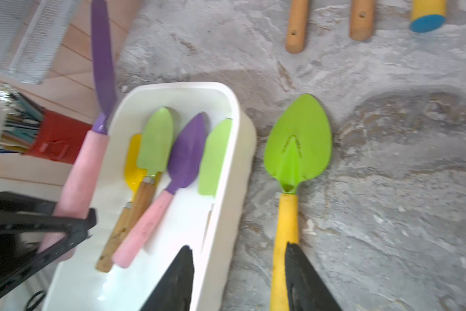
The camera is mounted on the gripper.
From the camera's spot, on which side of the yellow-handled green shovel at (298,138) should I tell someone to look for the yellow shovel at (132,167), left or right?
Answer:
Left
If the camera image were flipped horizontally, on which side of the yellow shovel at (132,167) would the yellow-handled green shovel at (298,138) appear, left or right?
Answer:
Left
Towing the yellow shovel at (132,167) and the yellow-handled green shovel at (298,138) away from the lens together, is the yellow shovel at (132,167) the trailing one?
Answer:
No
